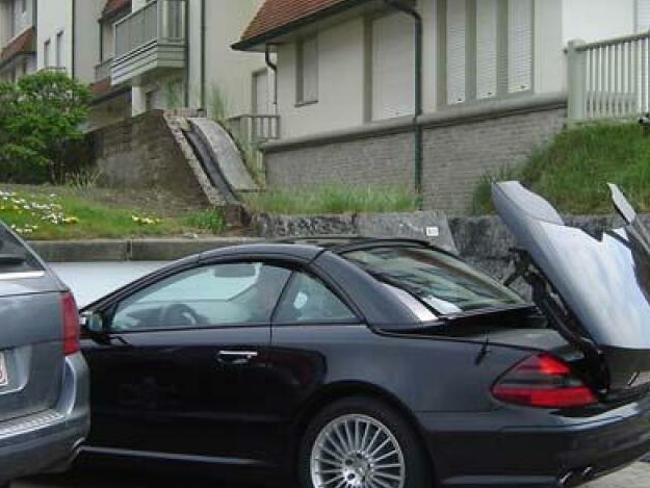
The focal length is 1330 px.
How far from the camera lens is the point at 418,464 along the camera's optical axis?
20.5 feet

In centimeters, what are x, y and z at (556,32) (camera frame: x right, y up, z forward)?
(287, 261, 1645)

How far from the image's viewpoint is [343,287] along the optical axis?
6728mm

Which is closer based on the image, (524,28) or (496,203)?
(496,203)

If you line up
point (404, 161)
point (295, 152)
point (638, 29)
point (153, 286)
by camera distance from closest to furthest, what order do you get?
point (153, 286)
point (638, 29)
point (404, 161)
point (295, 152)

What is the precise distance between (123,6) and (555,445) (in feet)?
110

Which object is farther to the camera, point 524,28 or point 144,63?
point 144,63

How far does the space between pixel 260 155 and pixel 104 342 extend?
16834 millimetres

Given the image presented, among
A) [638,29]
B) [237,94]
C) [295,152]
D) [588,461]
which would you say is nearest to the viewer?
[588,461]

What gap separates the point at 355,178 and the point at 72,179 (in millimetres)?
4849

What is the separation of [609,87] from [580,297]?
9616 millimetres

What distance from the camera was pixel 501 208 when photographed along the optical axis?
6583 millimetres

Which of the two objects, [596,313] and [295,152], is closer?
[596,313]

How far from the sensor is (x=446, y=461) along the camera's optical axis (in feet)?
20.3

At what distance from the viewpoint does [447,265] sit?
24.2 ft

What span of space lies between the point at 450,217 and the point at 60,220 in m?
4.45

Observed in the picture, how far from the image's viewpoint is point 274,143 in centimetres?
2451

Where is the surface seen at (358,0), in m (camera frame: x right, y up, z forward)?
(0.52, 3.78, 20.84)

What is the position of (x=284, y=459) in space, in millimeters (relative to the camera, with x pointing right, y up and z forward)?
(-204, -1084, 6703)

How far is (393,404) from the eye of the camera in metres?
6.34

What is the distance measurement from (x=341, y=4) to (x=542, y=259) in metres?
15.4

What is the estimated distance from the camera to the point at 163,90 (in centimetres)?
3175

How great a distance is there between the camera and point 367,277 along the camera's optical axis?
6727mm
